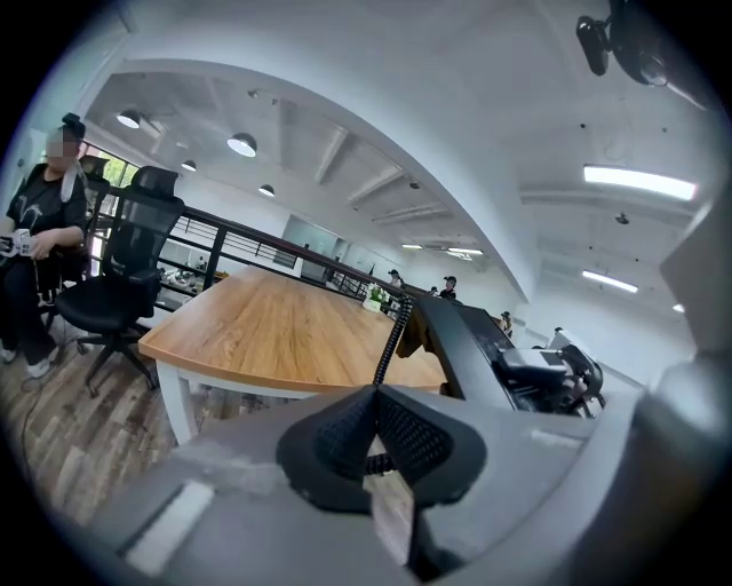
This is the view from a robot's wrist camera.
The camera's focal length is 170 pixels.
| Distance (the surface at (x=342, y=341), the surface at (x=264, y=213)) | 7.4 m |
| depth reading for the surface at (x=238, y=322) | 0.4 m |
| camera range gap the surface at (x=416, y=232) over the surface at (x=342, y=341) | 6.2 m |
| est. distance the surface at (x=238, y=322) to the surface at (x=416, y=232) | 7.3 m |
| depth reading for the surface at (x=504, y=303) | 4.9 m |
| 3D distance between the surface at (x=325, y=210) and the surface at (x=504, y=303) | 7.4 m |
